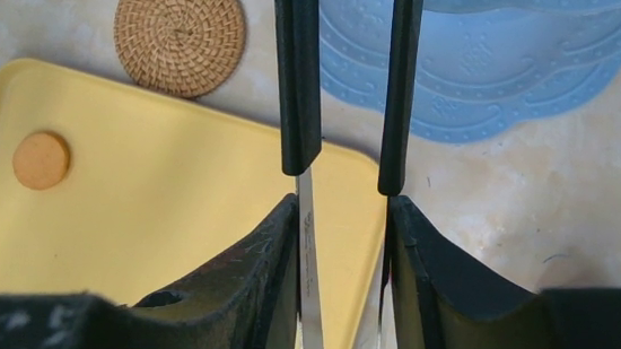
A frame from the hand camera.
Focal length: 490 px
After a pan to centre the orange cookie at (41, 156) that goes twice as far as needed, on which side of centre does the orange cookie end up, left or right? right
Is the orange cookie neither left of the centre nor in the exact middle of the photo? no
